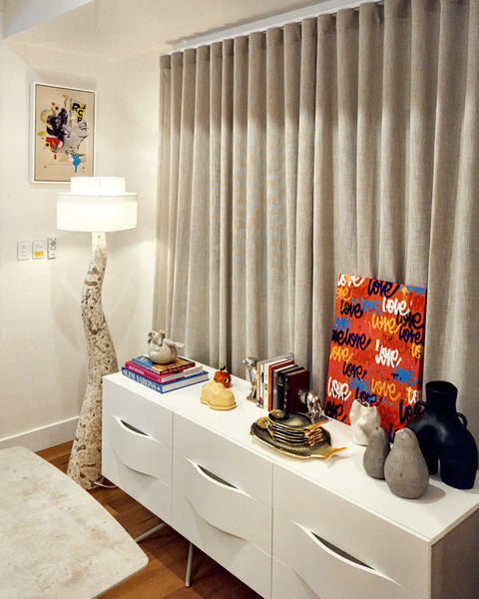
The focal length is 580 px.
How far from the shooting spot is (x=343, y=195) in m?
2.18

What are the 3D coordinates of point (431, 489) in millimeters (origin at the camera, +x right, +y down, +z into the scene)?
(573, 567, 1715)

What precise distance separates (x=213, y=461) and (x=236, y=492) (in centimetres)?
16

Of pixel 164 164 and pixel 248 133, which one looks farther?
pixel 164 164

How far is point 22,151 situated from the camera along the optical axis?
2.99 meters

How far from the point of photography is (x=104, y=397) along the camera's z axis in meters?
2.68

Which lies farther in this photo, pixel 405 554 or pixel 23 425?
pixel 23 425

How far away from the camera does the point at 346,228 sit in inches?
86.4

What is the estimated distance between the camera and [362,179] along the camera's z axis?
2.10 m

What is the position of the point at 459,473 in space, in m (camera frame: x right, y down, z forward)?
(0.65, 0.51, 1.70)

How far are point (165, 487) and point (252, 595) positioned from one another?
531mm

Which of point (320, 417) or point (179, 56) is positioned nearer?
point (320, 417)

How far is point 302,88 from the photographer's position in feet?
7.41

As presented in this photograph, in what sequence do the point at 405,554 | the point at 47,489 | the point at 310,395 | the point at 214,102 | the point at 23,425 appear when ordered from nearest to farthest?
the point at 405,554, the point at 47,489, the point at 310,395, the point at 214,102, the point at 23,425

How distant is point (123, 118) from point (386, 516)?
2639 mm

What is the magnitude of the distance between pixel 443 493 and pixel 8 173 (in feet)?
8.21

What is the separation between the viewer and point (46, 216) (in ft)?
10.2

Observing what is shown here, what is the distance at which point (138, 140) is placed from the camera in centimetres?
334

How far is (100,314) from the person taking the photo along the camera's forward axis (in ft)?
9.31

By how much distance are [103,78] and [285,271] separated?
167 centimetres

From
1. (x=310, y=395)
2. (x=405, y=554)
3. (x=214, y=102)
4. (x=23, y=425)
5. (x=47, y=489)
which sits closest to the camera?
(x=405, y=554)

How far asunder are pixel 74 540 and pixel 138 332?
2.03m

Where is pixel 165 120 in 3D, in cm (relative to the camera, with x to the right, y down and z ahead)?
(-39, -94, 302)
